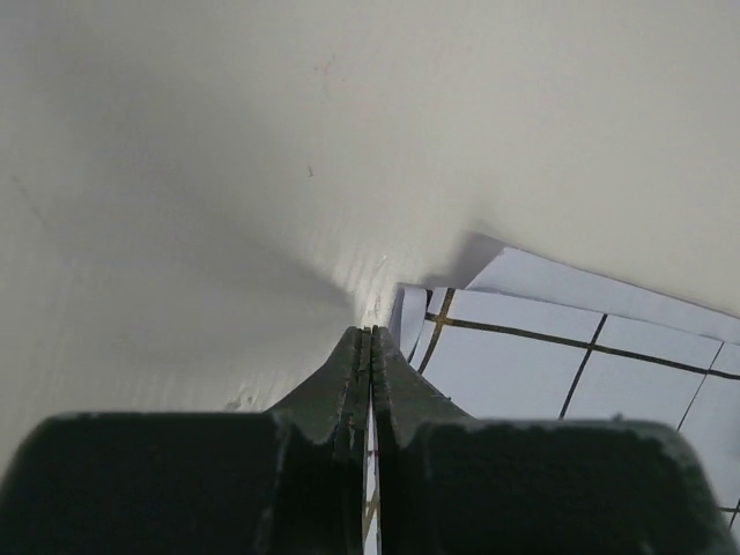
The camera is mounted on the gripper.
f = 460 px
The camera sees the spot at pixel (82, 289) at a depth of 13.1 centimeters.
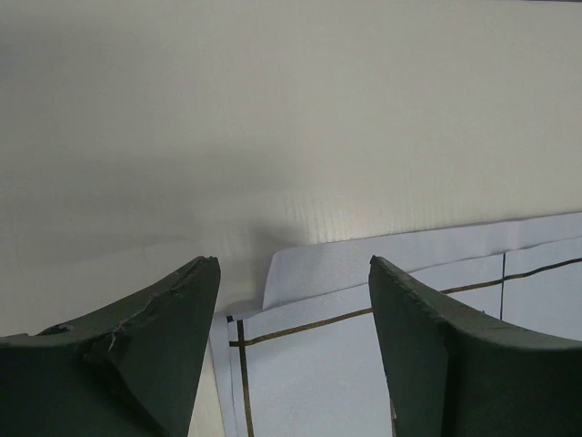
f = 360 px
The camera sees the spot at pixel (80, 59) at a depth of 14.5 centimeters.
